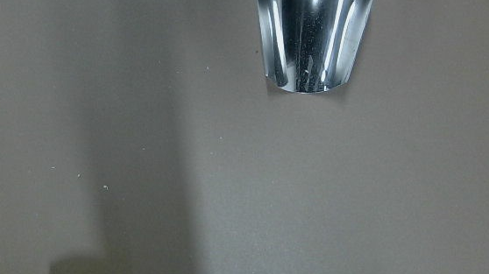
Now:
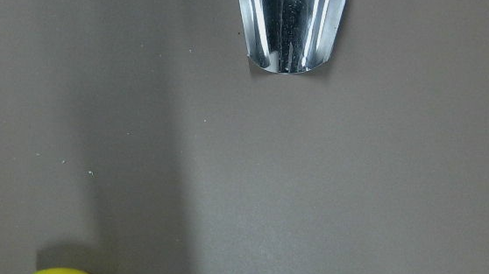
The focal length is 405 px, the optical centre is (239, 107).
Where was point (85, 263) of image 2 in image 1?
out of view
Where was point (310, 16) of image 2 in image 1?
[329, 37]
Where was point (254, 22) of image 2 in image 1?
[273, 41]
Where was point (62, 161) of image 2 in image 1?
[77, 175]
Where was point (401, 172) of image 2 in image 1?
[416, 194]
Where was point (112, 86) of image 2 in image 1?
[129, 101]
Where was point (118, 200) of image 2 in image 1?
[132, 215]
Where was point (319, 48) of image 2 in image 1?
[337, 69]
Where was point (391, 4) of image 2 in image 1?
[409, 26]
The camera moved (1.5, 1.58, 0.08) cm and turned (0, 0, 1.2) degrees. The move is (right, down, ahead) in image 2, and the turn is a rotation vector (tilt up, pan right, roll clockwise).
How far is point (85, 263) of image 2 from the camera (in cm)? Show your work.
Same point in image 1: out of view, so can't triangulate
Depth by eye ~ 37.3 cm
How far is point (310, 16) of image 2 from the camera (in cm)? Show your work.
Same point in image 1: (329, 37)
Lens distortion: small
With the camera's turn undone = (329, 37) rotated by (0, 0, -1.2) degrees = (328, 35)
Shift in y = 35 - 16 = 19 px
Pixels from centre = 35 - 107 = -72 px
Depth = (focal length * move down - pixels from centre * move ahead) / shift = (405 * 1.58 - (-72) * 0.08) / 19 = (639.9 - (-5.76)) / 19 = 645.66 / 19 = 34.0 cm
